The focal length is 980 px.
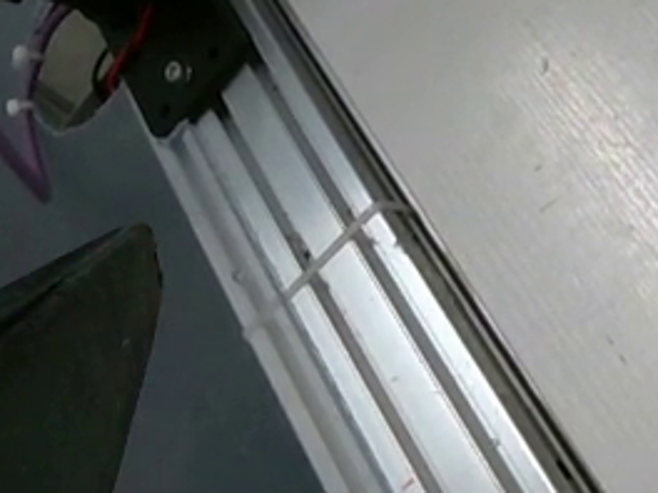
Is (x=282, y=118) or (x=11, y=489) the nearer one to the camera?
(x=11, y=489)

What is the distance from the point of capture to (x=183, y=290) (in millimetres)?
477

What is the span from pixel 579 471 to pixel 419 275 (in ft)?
0.311

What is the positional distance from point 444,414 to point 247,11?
20.9 centimetres

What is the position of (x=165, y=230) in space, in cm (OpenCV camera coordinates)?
(-7.7, -0.9, 48.8)

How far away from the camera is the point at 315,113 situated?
43.0 cm

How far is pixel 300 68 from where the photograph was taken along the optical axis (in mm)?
441

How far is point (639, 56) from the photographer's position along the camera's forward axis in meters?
0.333

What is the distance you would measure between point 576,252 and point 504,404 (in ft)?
0.202

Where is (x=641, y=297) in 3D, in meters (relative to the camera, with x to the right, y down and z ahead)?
(0.106, 0.018, 0.328)

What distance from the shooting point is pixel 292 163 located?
43.7cm

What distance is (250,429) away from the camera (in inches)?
17.32

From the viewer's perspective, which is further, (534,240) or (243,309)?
(243,309)

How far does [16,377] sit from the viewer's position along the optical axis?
108 millimetres

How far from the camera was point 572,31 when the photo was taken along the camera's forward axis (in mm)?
352

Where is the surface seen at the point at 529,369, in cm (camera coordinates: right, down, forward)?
(7.3, 4.4, 35.5)

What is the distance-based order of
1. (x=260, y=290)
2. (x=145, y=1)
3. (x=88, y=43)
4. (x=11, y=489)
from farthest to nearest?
1. (x=88, y=43)
2. (x=145, y=1)
3. (x=260, y=290)
4. (x=11, y=489)

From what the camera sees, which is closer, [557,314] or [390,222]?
[557,314]

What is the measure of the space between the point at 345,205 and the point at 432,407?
9.4cm

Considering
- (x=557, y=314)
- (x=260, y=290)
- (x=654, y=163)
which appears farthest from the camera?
(x=260, y=290)

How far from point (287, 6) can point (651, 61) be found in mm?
187

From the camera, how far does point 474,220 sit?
37.5 centimetres

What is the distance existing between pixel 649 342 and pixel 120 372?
0.231 meters
